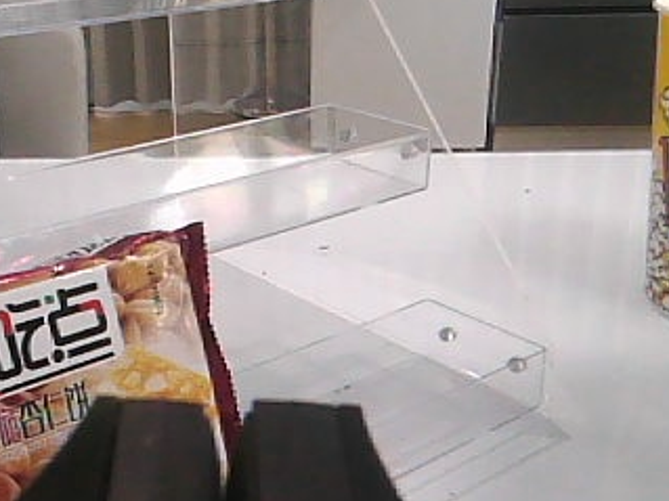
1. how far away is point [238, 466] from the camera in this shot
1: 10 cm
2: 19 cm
1: 10 cm
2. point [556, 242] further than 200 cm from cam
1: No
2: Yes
1: No
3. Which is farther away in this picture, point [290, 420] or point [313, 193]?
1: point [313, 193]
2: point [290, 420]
1: point [313, 193]
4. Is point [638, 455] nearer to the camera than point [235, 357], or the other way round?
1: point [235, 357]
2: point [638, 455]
2: point [638, 455]
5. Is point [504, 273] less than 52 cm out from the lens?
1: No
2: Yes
1: No
